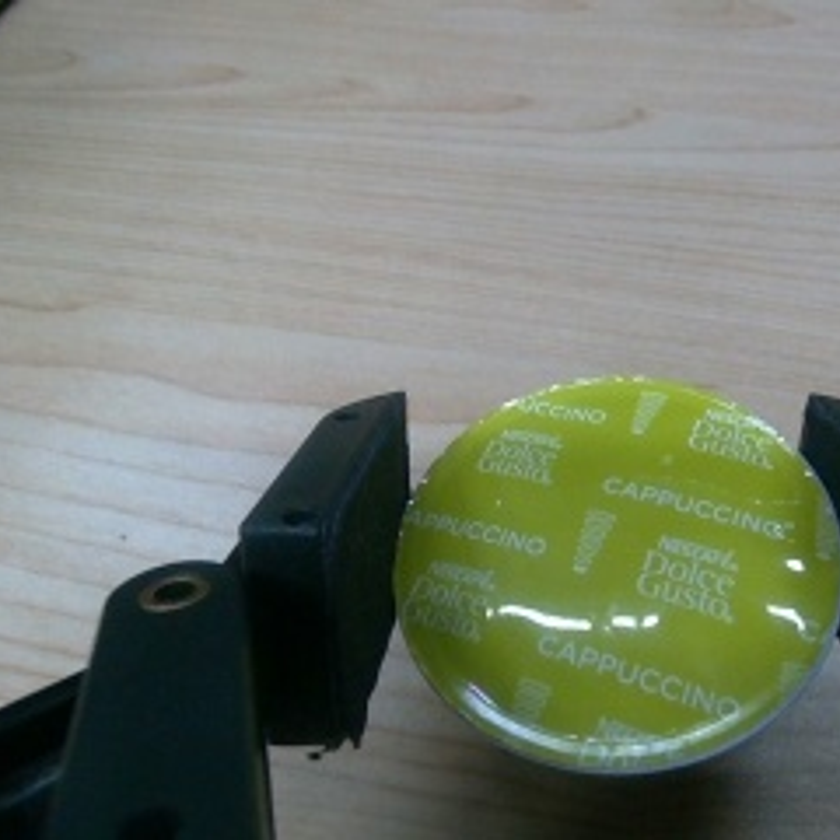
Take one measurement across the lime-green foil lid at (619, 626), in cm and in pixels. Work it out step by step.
Real size: about 4.2 cm
Edges: (619, 379), (619, 771)
Size in pixels = 771 - 379 = 392 px
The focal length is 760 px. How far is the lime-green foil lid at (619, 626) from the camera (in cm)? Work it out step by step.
Depth = focal length * real size / size in pixels = 760 * 4.2 / 392 = 8.1 cm
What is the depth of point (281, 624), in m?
0.069
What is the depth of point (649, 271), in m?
0.175
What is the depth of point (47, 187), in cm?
18.8
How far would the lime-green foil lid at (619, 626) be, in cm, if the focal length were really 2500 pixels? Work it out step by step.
Depth = focal length * real size / size in pixels = 2500 * 4.2 / 392 = 26.8 cm
